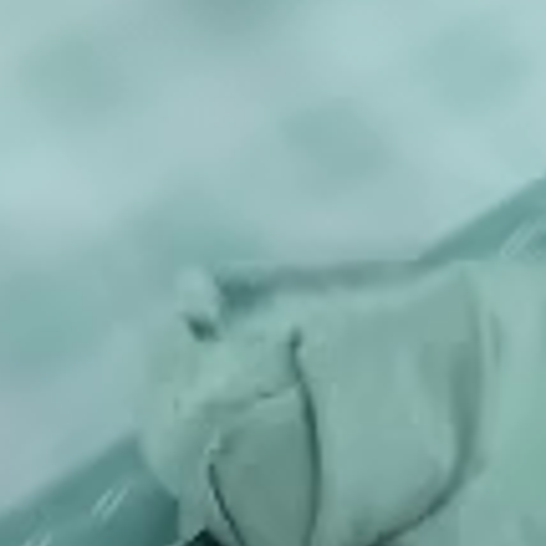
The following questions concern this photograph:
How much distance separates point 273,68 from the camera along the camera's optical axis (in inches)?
20.11

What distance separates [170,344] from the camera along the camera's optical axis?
47.4cm

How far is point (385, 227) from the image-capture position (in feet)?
1.655

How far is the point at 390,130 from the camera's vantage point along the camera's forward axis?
51.6 cm

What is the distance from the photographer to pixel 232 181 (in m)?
0.495

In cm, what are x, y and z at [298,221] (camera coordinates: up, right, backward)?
(2.0, 1.0, -49.6)

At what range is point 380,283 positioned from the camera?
0.499 meters

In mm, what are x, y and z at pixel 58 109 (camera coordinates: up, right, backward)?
(64, -84, -487)

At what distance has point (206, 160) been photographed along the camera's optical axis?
0.495 m

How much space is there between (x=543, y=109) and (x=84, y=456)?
0.807 feet

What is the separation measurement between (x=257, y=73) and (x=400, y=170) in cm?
7.1

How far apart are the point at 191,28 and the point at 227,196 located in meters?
0.072

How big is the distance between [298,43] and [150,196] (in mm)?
93

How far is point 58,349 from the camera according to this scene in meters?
0.464

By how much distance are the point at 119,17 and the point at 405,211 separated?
139 millimetres

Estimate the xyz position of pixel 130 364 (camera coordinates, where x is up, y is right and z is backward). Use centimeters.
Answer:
(-3.5, -5.5, -46.9)

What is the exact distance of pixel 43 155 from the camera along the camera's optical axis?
1.577 feet

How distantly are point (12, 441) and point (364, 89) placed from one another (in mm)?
204
